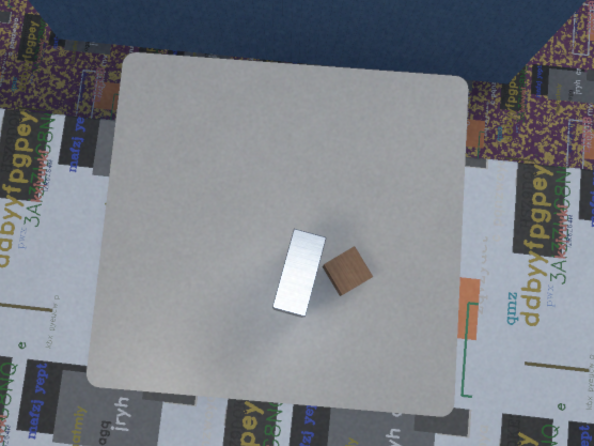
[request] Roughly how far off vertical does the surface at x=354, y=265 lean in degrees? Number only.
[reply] 90
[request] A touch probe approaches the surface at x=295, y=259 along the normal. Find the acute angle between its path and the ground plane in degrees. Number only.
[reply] 90
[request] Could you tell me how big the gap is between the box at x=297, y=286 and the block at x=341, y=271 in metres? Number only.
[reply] 0.007
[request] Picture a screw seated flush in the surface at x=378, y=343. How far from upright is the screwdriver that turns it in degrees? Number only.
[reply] 0
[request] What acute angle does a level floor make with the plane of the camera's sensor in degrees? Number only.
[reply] 8
